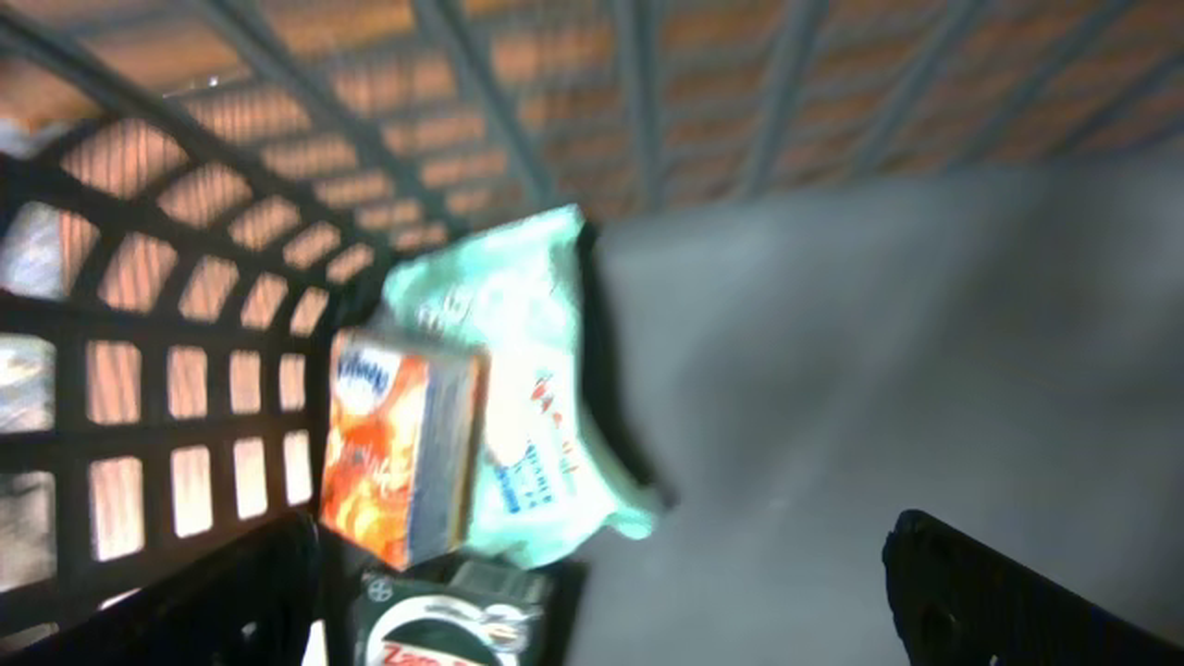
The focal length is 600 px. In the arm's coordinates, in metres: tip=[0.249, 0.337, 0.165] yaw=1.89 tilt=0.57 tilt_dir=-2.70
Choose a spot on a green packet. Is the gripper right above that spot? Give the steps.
Green packet: at (487, 295)
Spot straight below the gripper: (617, 467)
Offset right in the picture ≈ -0.047 m
Offset up in the picture ≈ 0.061 m
Picture right, in the arm's axes = (cos(yaw), sin(yaw)) = (cos(1.89), sin(1.89)) = (-0.314, 0.949)
Picture up, in the arm's axes = (-sin(yaw), cos(yaw)) = (-0.949, -0.314)
Move = offset right · picture right + offset up · picture up = -0.047 · (-0.314, 0.949) + 0.061 · (-0.949, -0.314) = (-0.043, -0.064) m
New position = tip + move = (0.249, 0.337) + (-0.043, -0.064) = (0.206, 0.273) m
Length of the move = √((-0.043)² + (-0.064)²) = 0.077 m
Lined up (within 0.02 m)? 0.077 ≥ 0.02, so no
